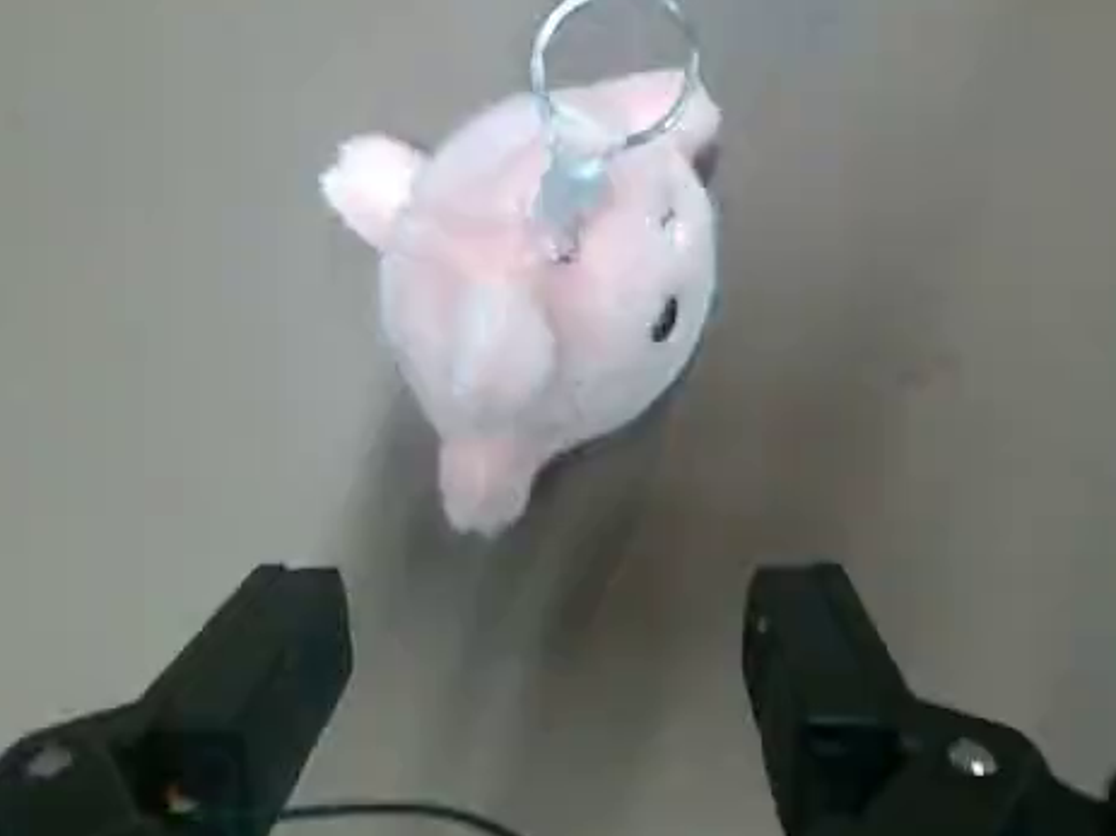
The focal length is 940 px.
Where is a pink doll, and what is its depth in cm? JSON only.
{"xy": [529, 350], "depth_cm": 17.1}
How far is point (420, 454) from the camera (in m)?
0.252
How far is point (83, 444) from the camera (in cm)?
25.0
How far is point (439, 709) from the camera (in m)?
0.253
